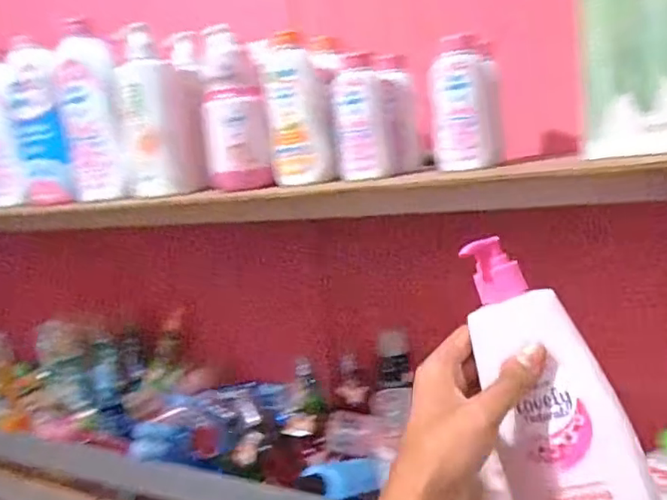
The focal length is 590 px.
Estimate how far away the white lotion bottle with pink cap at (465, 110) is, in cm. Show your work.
Edges: (458, 33), (471, 169)
Actual size ≈ 13.0 cm
Apparent size = √((471 - 458)² + (169 - 33)²) = 137 px
Depth = focal length × actual size / apparent size = 590 × 13.0 / 137 = 56.0 cm
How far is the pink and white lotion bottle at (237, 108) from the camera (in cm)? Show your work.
Edges: (221, 24), (243, 190)
Actual size ≈ 18.2 cm
Apparent size = √((243 - 221)² + (190 - 24)²) = 167 px
Depth = focal length × actual size / apparent size = 590 × 18.2 / 167 = 64.3 cm
